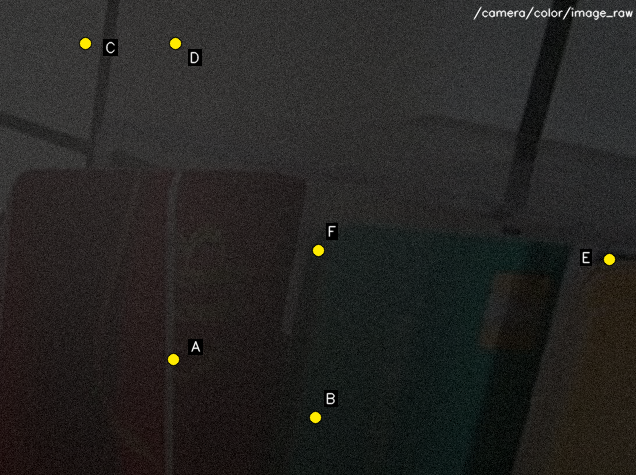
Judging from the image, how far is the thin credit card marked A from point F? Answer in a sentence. A straight line from the thin credit card marked A to point F would be 35 millimeters long.
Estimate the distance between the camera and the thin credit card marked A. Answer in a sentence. The distance from the camera to the thin credit card marked A is 142 millimeters.
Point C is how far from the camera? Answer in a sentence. The z-distance from the camera to point C is 215 millimeters.
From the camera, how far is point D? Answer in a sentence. Point D appears at a camera distance of 201 millimeters.
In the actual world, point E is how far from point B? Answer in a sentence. The estimated distance from point B to point E is 42 millimeters.
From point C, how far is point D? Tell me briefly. Straight-line distance, point C to point D: 28 millimeters.
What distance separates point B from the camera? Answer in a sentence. Relative to the camera, point B sits at a depth of 127 millimeters.
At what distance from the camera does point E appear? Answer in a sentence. Point E appears at a camera distance of 115 millimeters.
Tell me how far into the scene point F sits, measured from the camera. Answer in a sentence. Point F lies at roughly 121 millimeters from the camera.
